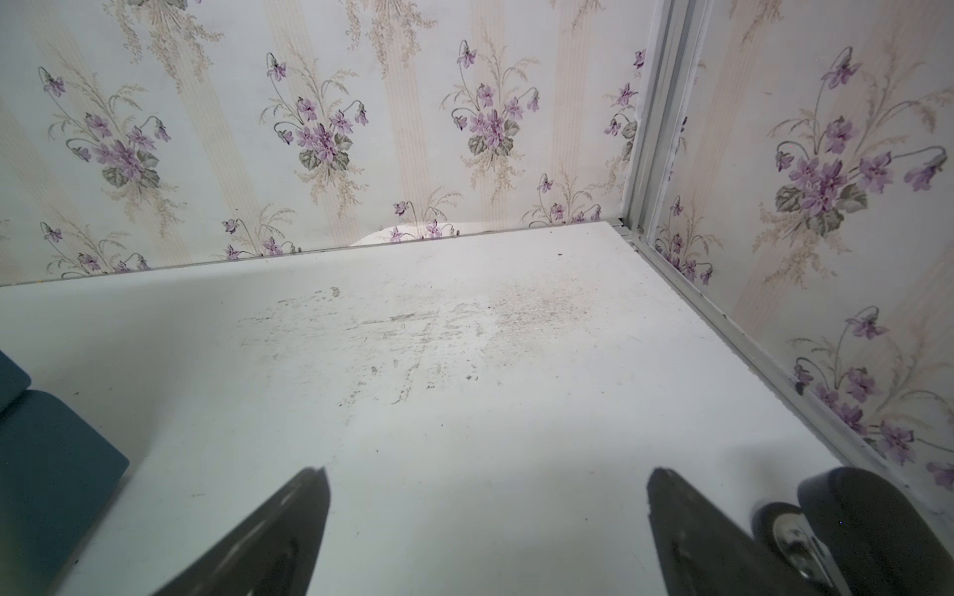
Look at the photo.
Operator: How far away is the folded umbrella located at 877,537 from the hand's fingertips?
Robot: Distance is 15.5 centimetres.
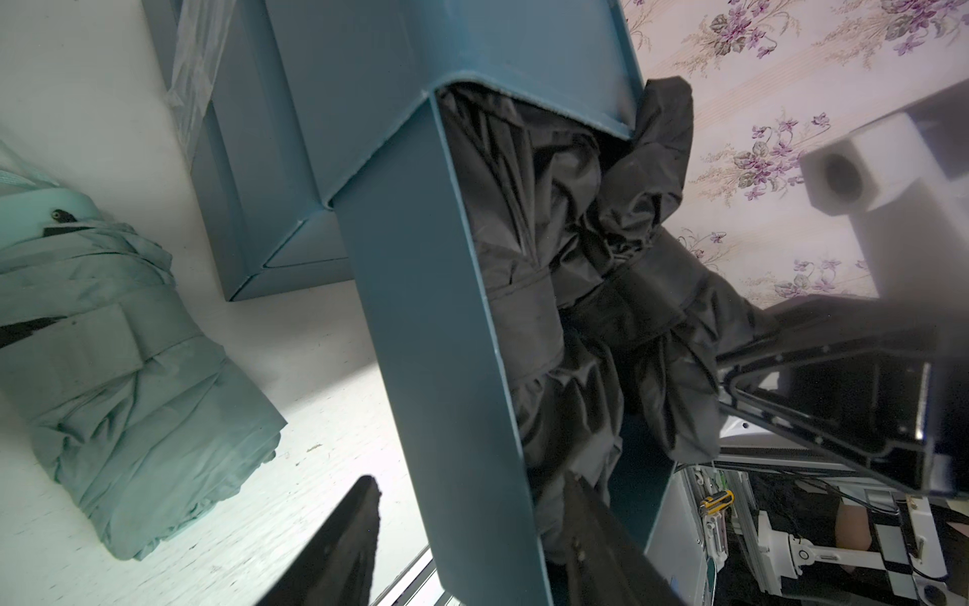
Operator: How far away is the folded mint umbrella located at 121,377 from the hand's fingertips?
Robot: Distance is 16.5 centimetres.
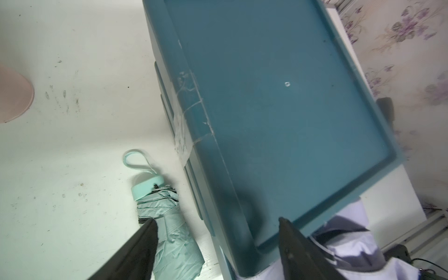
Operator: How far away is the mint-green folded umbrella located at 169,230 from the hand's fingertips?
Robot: Distance is 18.5 centimetres.
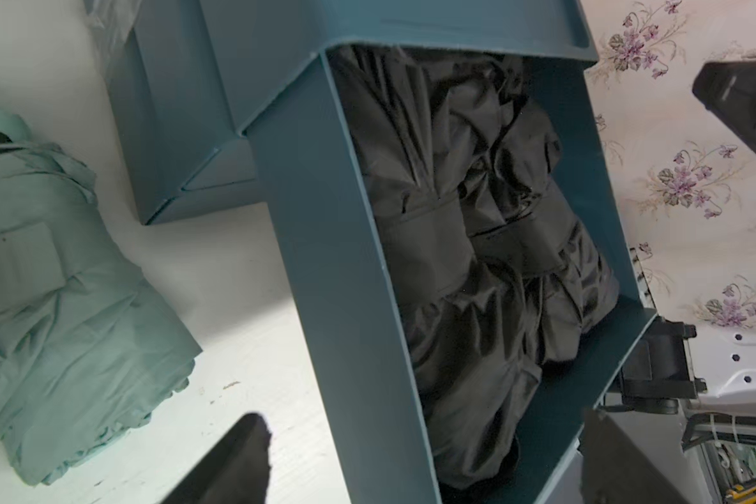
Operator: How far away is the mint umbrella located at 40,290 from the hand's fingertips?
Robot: Distance is 19.8 centimetres.
